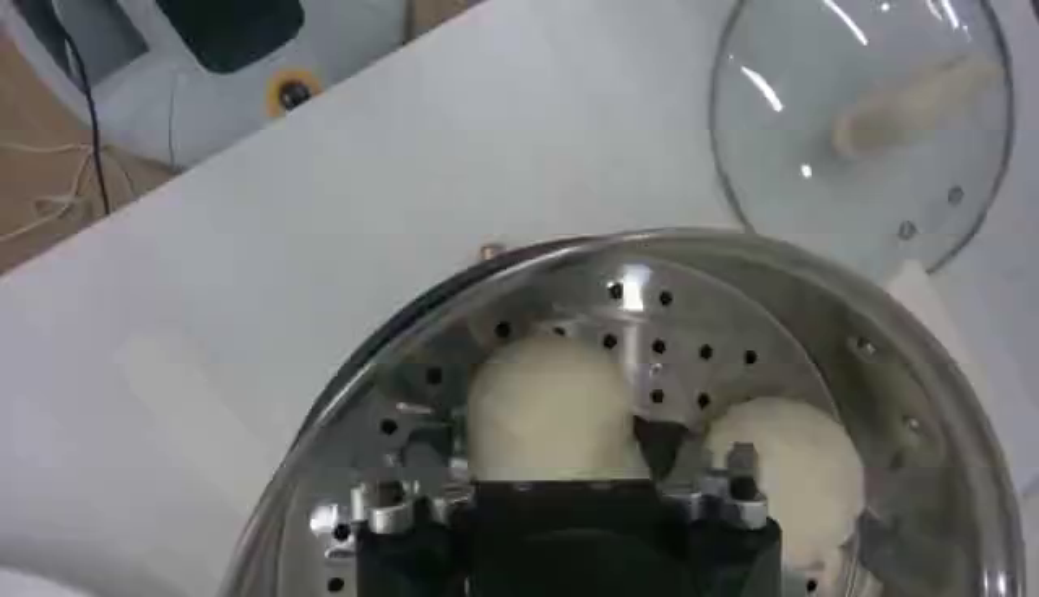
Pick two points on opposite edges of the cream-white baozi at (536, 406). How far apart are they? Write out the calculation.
Physical span ≈ 6.2 cm
Edges: (469, 408), (630, 404)
Span in pixels = √((630 − 469)² + (408 − 404)²) = 161 px
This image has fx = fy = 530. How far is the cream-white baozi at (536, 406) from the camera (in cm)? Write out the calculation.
Distance = focal length × physical span / span in pixels = 530 × 6.2 / 161 = 20.4 cm
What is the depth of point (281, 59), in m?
0.79
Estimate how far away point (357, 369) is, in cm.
15.0
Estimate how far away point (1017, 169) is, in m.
0.46
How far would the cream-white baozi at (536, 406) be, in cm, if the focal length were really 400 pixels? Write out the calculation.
Distance = focal length × physical span / span in pixels = 400 × 6.2 / 161 = 15.4 cm
